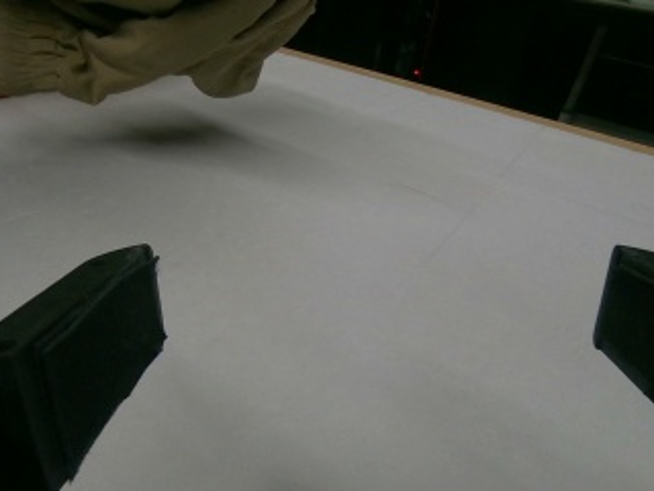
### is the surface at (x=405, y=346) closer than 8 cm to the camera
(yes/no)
no

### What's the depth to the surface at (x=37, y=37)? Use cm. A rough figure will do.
25 cm

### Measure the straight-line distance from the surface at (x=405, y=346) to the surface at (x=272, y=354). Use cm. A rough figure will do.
5 cm

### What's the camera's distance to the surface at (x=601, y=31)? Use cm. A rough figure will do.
119 cm

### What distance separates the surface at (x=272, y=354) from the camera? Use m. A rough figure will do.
0.16 m

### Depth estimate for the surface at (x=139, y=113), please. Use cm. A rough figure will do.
35 cm

